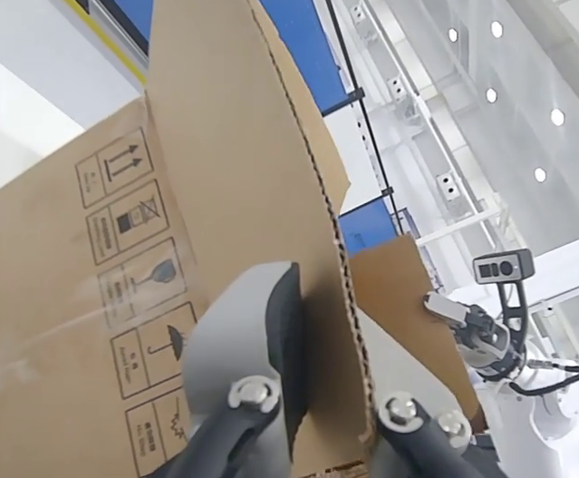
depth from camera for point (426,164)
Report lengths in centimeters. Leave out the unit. 725.7
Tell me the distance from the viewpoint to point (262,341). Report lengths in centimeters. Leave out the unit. 9.1
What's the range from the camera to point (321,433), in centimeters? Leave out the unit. 10.5
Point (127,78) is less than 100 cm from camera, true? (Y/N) N
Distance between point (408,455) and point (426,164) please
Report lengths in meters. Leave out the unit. 7.633
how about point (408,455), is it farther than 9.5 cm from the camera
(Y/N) N
